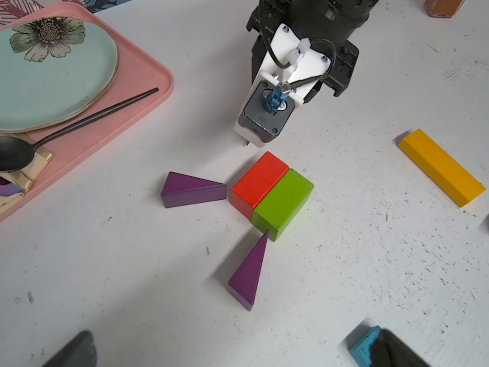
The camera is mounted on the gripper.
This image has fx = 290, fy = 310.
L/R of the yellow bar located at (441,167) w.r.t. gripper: right
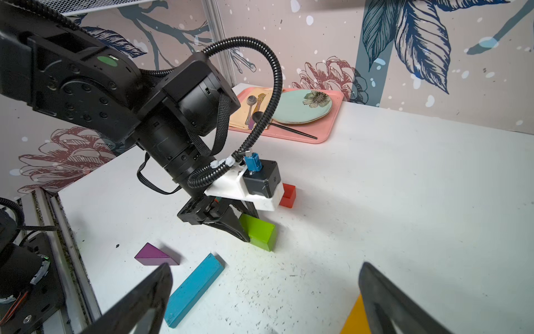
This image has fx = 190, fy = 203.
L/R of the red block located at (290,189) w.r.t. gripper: right
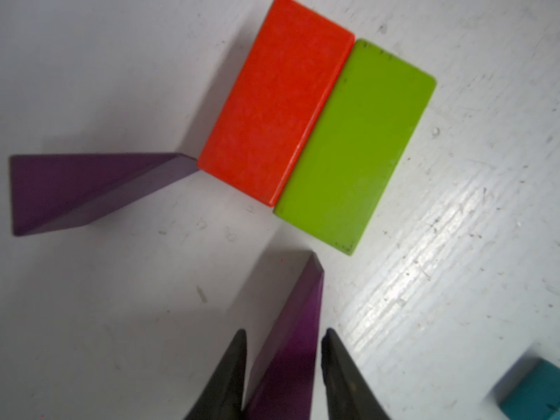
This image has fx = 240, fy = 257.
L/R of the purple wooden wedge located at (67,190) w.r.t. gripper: left
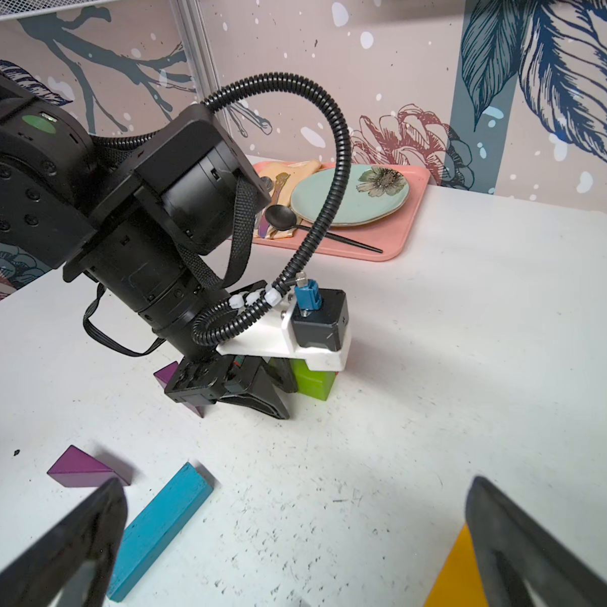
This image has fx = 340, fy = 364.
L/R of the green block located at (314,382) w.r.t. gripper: right
